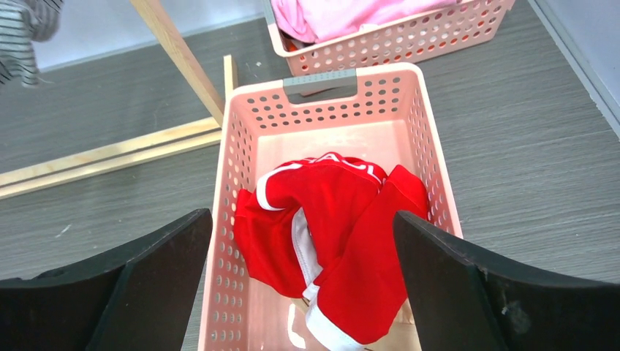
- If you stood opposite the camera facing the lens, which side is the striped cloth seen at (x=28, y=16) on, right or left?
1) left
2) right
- 2) right
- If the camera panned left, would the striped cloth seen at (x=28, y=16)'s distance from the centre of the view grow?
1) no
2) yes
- 1) no
